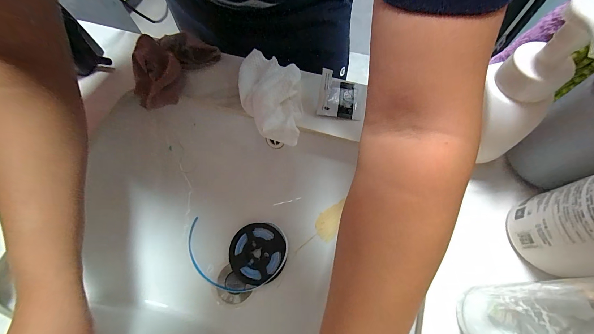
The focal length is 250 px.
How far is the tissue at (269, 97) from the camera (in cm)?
33.9
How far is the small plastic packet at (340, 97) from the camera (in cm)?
32.9
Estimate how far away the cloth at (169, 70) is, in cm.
36.1
